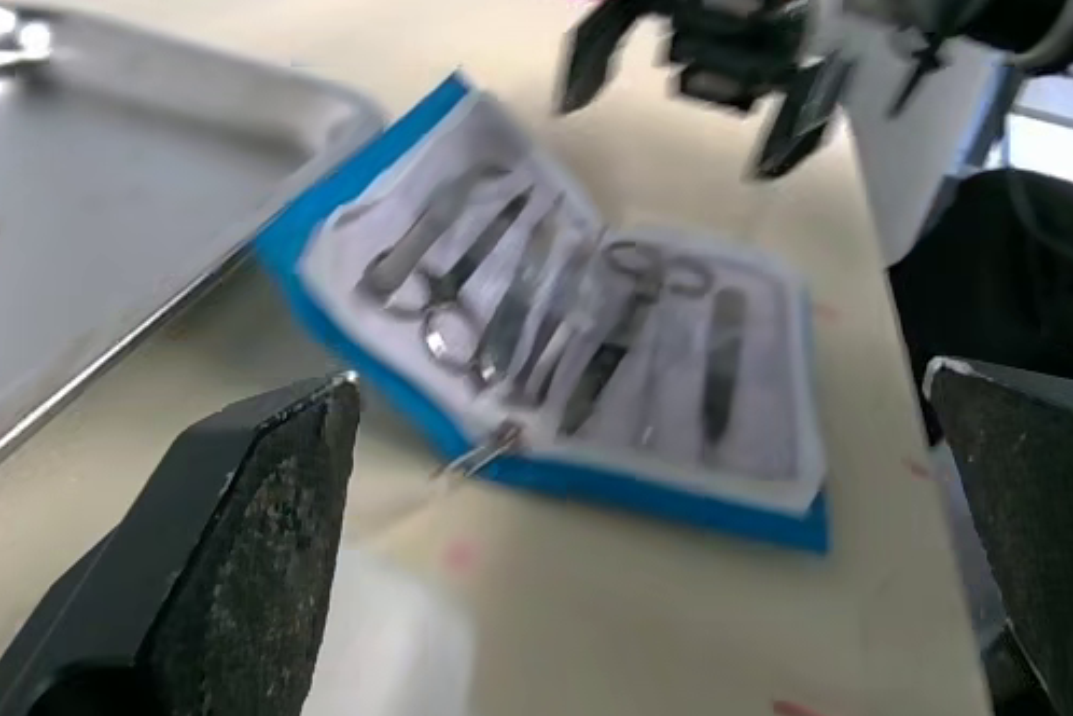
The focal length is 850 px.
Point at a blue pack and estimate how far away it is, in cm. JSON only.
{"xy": [636, 361], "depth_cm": 28.8}
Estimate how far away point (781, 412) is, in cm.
28.2
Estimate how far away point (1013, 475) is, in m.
0.083
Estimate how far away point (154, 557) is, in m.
0.062
